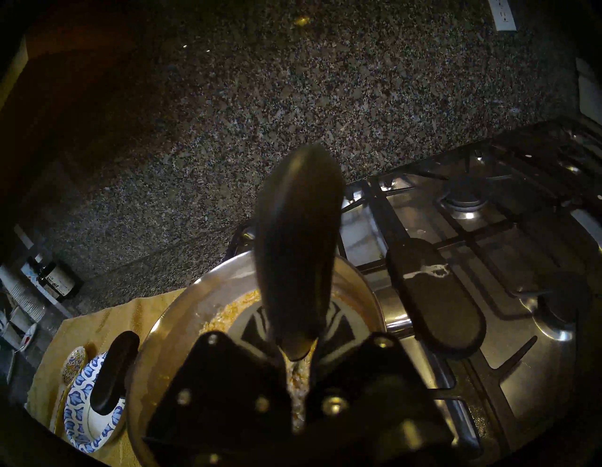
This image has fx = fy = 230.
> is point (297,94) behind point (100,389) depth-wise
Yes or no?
yes
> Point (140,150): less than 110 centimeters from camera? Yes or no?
yes
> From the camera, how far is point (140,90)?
41.6 centimeters
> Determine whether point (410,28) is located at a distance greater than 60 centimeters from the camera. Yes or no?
no
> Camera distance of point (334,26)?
36.5 centimeters
